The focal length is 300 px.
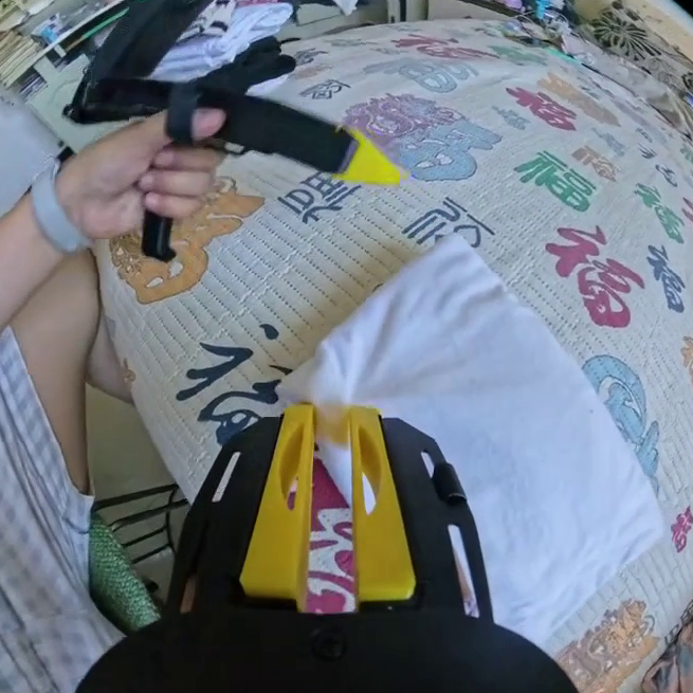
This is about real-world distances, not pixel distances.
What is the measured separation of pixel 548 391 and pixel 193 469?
29.4 centimetres

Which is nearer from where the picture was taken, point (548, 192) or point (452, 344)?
point (452, 344)

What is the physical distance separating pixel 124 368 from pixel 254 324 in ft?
0.538

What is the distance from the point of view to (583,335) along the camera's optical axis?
22.3 cm

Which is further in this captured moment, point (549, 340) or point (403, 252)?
point (403, 252)

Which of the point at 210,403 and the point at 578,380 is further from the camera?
the point at 210,403

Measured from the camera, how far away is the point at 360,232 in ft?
0.896

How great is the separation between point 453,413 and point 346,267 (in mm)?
153

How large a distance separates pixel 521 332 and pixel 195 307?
28.4cm

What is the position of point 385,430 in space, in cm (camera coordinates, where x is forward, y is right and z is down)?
(10.2, 1.4, 2.9)

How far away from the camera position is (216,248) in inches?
11.35

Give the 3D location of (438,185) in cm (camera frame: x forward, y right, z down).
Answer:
(29.0, 9.5, -17.2)

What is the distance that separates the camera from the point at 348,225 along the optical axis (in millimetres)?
277

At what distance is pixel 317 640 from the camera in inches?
1.36

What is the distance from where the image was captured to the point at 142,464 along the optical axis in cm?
71.7

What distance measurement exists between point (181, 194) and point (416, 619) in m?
0.239

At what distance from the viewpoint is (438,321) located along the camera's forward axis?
0.692ft

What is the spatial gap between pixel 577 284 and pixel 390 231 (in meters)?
0.186

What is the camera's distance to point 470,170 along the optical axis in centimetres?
29.7

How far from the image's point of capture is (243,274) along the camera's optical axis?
0.898ft

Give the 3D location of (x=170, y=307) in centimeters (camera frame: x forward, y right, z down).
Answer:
(27.3, -17.5, -4.7)
